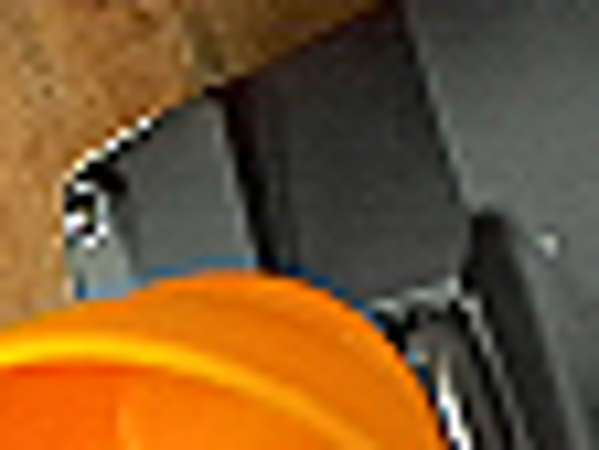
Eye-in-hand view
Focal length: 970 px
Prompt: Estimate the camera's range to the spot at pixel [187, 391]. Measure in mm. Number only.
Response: 159

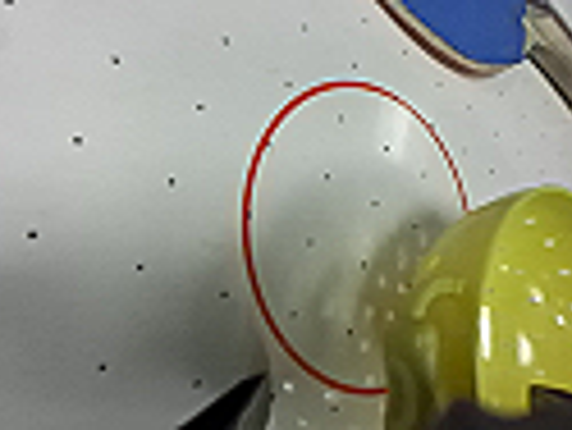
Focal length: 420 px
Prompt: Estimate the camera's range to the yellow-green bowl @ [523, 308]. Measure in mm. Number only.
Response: 175

